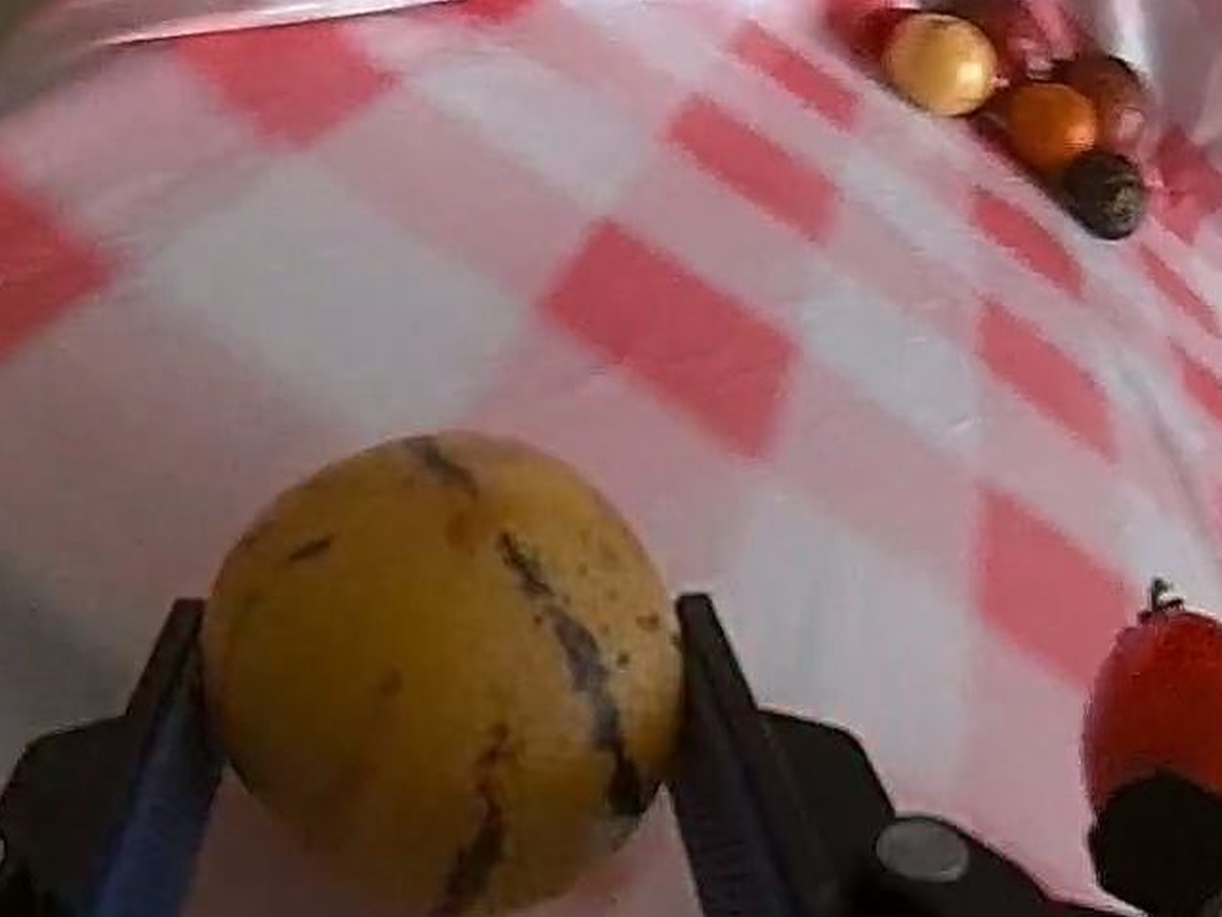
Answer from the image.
If a point cloud filter discards everything nearer than a cutoff distance, which of the round yellow fruit seen at (x=436, y=648) or the plain yellow fruit seen at (x=946, y=69) could survive while the other is cut?
Answer: the plain yellow fruit
Imagine showing someone this image flipped left-to-right; which object would they see farther right, the dark wrinkled fruit seen at (x=1104, y=191) or the round yellow fruit seen at (x=436, y=648)?
Answer: the round yellow fruit
To line the round yellow fruit seen at (x=436, y=648) up vertically with the plain yellow fruit seen at (x=946, y=69) in the picture, must the round yellow fruit seen at (x=436, y=648) slide to the left?
Answer: no
Suppose a depth-based mist overlay is applied to the picture. Which of the plain yellow fruit seen at (x=946, y=69) or the round yellow fruit seen at (x=436, y=648) would be hidden more by the mist?
Answer: the plain yellow fruit
If the photo were flipped upside down, which of the dark wrinkled fruit seen at (x=1104, y=191) or the round yellow fruit seen at (x=436, y=648) would end up nearer the bottom edge?
Answer: the dark wrinkled fruit
In top-left-origin pixel coordinates, would checking whether the y of the round yellow fruit seen at (x=436, y=648) exceeds the y of the dark wrinkled fruit seen at (x=1104, y=191) return true?
Answer: yes
